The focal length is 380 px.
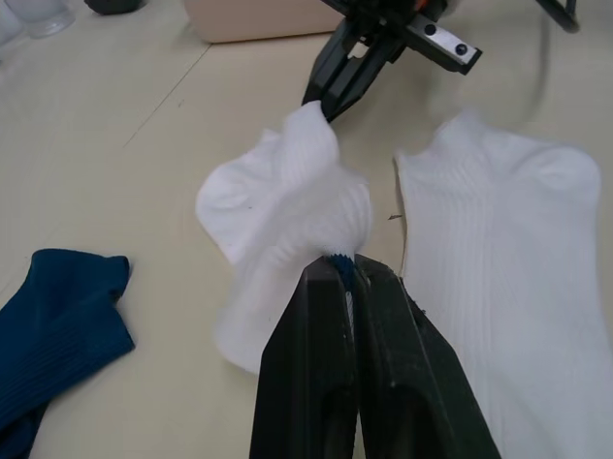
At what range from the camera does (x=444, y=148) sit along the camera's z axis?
22.1cm

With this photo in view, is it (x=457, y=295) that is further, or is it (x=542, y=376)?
(x=457, y=295)

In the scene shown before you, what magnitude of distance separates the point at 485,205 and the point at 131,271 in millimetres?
191

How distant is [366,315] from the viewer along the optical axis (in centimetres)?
6.8

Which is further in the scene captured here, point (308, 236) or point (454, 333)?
point (454, 333)

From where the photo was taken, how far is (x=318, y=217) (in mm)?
101

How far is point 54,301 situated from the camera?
203 mm

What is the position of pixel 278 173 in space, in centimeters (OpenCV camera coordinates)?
(-1.6, -3.1, 21.8)

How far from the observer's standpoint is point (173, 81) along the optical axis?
364mm

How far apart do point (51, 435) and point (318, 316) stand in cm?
16.4

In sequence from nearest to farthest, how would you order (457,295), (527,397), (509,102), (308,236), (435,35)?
(308,236)
(527,397)
(457,295)
(435,35)
(509,102)

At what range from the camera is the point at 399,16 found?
19.7 centimetres

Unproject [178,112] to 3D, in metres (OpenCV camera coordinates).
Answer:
(-0.107, -0.098, 0.323)

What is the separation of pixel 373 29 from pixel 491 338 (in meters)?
0.174

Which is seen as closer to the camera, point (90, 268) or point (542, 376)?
point (542, 376)

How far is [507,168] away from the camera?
7.97 inches

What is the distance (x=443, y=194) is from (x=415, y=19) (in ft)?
0.301

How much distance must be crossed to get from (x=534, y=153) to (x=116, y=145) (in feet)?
0.973

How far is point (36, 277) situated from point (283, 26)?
0.283m

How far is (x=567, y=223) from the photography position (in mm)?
175

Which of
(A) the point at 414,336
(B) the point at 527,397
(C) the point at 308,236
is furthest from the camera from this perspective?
(B) the point at 527,397

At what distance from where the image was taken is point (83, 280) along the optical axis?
0.693 ft

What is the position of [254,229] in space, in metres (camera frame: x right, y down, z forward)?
(-0.028, 0.000, 0.209)
